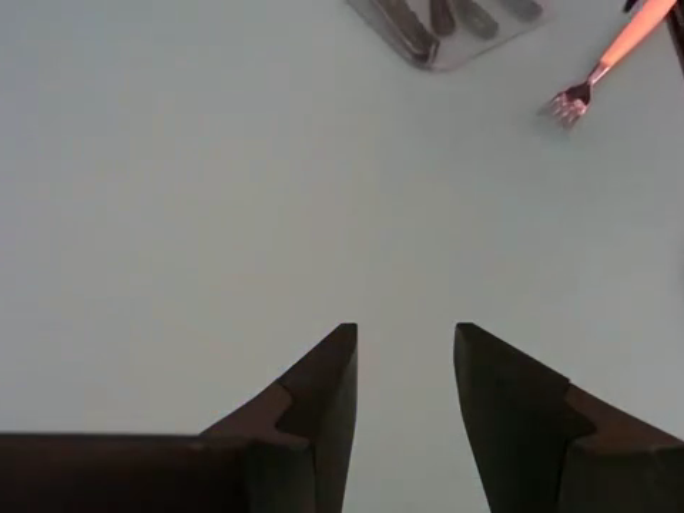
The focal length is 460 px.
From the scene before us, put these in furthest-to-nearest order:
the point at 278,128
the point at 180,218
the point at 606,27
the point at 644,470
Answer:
1. the point at 606,27
2. the point at 278,128
3. the point at 180,218
4. the point at 644,470

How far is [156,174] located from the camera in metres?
0.310

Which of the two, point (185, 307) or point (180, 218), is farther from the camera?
point (180, 218)

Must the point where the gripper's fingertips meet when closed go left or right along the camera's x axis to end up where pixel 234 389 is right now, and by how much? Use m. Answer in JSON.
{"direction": "left", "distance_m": 0.073}

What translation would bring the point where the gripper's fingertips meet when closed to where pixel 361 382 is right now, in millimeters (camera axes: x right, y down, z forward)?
(-4, 49, 144)

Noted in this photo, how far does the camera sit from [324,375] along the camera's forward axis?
0.247ft

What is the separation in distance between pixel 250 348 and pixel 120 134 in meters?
0.181

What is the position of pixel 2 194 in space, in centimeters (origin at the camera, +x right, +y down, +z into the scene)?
(-21.7, -3.9, 30.1)

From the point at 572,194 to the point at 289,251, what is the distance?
0.196m

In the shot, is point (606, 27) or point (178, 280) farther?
point (606, 27)

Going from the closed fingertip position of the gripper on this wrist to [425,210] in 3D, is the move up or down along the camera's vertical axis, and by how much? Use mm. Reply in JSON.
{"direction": "up", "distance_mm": 51}

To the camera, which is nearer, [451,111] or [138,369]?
[138,369]

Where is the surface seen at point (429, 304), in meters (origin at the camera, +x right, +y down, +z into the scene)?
(0.052, 0.029, 0.273)

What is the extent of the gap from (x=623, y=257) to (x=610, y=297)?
0.032 m

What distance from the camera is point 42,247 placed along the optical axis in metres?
0.286

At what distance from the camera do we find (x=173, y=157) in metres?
0.316

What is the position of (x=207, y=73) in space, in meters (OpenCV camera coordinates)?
(-0.101, -0.137, 0.350)

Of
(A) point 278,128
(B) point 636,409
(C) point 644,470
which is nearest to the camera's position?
(C) point 644,470

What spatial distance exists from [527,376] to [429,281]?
207mm

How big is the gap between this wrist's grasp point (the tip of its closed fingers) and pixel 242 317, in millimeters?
176

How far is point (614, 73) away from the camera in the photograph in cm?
36.2

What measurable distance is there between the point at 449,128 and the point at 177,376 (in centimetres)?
24.3

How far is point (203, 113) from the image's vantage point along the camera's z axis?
334 millimetres

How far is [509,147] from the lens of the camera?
1.070 ft

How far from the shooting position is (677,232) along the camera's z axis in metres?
0.299

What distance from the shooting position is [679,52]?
1.230 feet

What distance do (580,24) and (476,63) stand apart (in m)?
0.111
